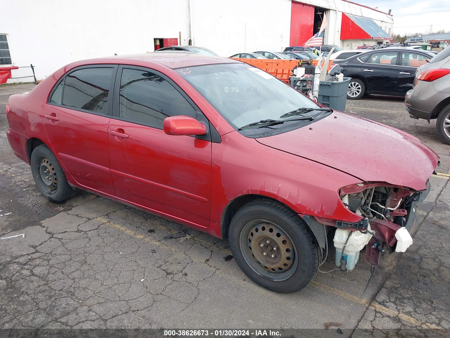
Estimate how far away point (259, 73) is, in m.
3.793
